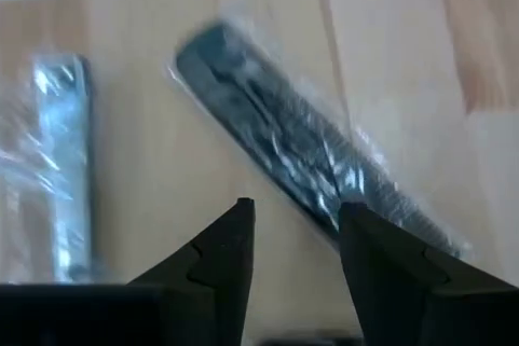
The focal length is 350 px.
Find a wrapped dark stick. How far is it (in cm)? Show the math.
Location: (312, 175)
Edges: (283, 190), (340, 132)
Size in pixels = √((340 − 283)² + (190 − 132)²) = 81 px
True size ≈ 3.0 cm
Depth = focal length × true size / size in pixels = 350 × 3.0 / 81 = 13.0 cm
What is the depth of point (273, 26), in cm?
13.4
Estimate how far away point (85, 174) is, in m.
0.124
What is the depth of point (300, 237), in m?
0.123
